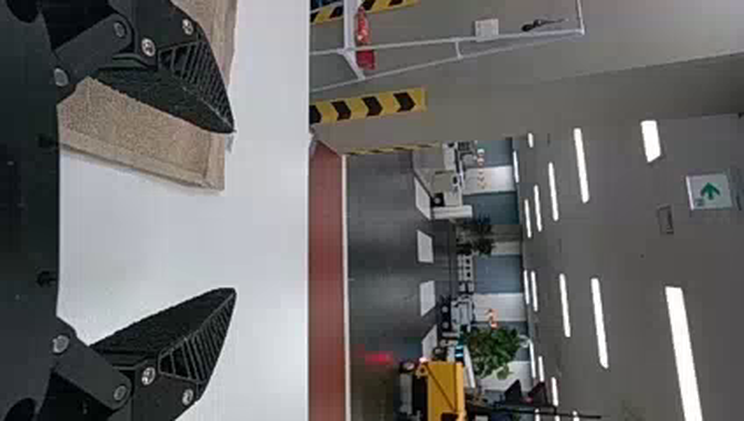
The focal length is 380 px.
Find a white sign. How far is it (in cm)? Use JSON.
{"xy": [709, 188], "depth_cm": 247.4}
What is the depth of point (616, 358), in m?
4.907
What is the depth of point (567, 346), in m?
7.782
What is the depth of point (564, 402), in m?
8.545
